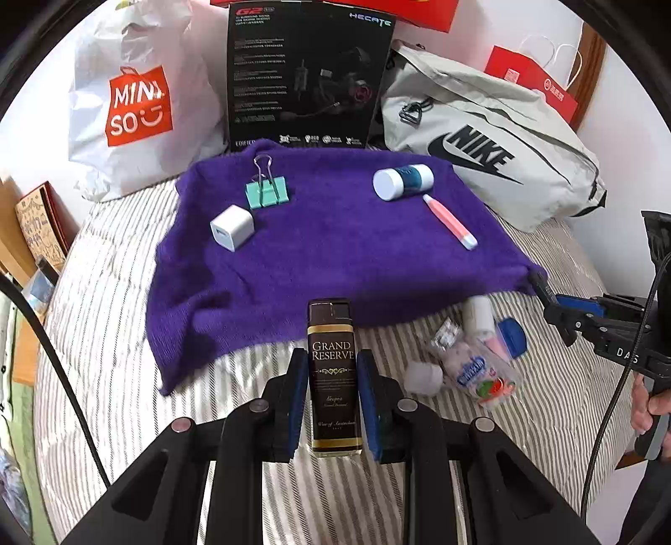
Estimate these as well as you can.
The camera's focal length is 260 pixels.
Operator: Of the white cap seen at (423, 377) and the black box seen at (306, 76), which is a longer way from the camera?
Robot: the black box
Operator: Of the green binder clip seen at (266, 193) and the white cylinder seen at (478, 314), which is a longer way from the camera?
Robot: the green binder clip
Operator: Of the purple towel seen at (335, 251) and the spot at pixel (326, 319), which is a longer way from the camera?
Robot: the purple towel seen at (335, 251)
